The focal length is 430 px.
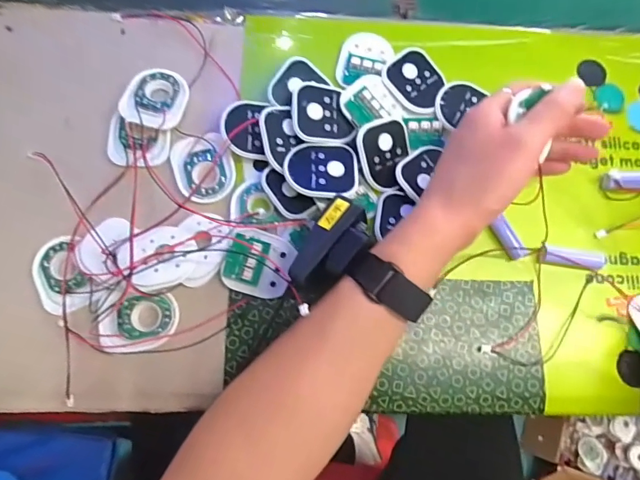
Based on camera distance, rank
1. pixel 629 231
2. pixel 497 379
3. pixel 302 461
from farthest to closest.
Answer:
pixel 629 231 > pixel 497 379 > pixel 302 461

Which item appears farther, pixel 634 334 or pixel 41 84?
pixel 41 84

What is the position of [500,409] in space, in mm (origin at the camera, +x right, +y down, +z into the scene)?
(139, 131, 334)

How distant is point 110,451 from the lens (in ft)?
1.875

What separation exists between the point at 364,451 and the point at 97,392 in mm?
529

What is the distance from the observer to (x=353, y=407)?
0.949 feet

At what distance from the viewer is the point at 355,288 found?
0.915ft

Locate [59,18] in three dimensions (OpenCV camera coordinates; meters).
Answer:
(-0.239, -0.203, 0.397)

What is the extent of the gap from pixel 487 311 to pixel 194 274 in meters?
0.234

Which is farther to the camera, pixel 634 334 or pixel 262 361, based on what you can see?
pixel 634 334

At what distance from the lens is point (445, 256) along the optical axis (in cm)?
28.5

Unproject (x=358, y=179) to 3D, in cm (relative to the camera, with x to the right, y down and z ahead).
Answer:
(3.1, -4.8, 34.5)

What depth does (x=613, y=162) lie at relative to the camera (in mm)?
390

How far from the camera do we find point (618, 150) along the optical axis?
39.1cm

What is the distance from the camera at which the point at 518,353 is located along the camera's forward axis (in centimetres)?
34.0

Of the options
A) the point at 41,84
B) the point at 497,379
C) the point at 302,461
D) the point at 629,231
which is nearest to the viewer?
the point at 302,461

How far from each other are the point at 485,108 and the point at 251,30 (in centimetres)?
22.4

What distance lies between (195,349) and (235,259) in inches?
2.93

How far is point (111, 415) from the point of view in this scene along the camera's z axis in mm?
567

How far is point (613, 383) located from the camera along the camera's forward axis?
13.61 inches

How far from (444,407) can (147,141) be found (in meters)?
0.314

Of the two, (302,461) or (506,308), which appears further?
(506,308)

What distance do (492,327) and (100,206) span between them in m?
0.329
